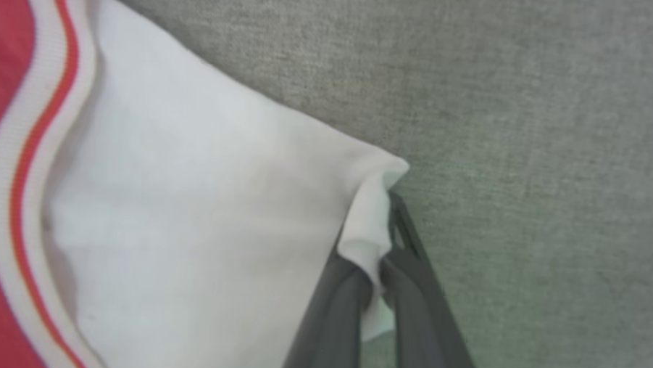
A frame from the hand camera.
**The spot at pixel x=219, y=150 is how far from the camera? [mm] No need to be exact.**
99 millimetres

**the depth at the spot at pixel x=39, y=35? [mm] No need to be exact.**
94 millimetres

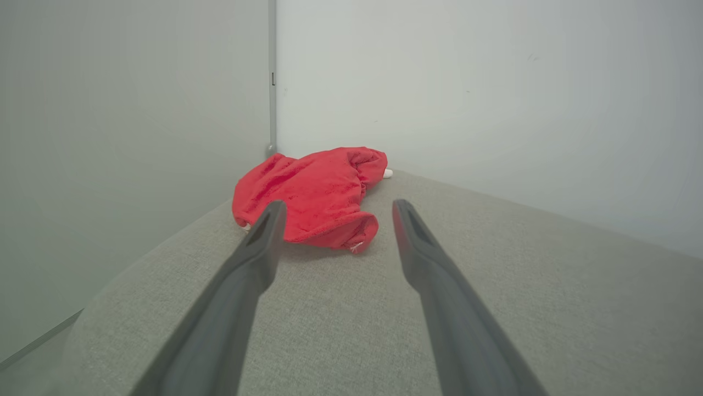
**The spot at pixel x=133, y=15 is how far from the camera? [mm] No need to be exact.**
425 millimetres

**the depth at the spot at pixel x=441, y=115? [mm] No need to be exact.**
670 millimetres

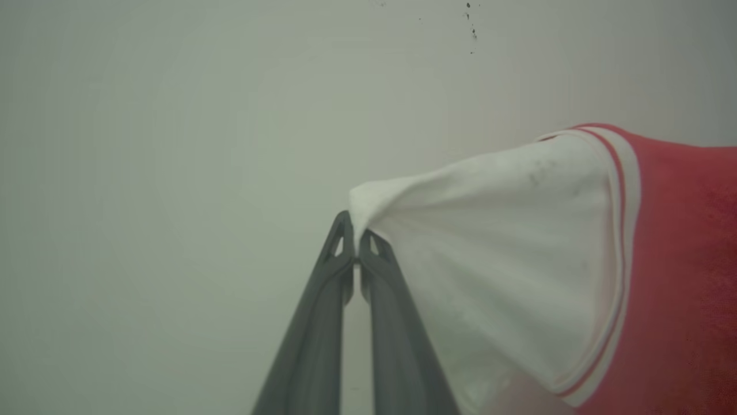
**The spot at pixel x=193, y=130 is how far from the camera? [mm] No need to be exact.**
307 millimetres

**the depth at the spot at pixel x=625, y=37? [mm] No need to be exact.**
319 millimetres

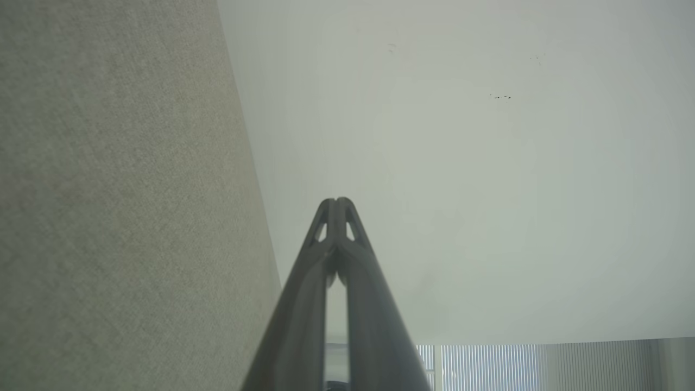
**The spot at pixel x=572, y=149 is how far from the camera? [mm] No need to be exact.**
632 millimetres

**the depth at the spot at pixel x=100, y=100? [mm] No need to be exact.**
139 millimetres

